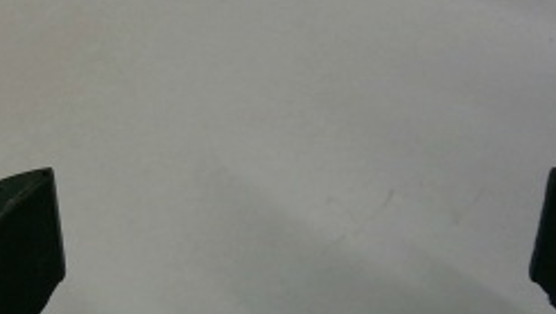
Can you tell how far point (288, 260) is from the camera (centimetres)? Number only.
13.6
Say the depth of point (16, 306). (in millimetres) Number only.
77
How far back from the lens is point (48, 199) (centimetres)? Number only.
8.9
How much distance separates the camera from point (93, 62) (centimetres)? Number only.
19.8
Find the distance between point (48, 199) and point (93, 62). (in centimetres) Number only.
12.3
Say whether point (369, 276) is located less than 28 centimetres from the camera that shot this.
Yes.
